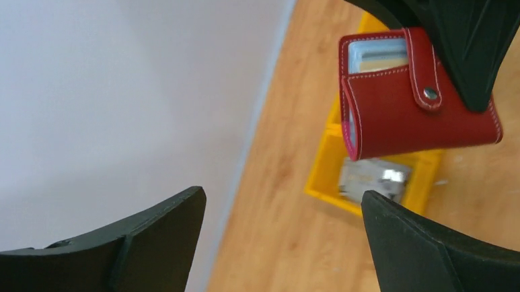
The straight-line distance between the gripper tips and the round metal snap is 0.11 metres.
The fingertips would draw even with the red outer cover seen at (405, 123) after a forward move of 0.05 metres.
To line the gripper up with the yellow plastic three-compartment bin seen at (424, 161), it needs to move 0.20 metres to the right.
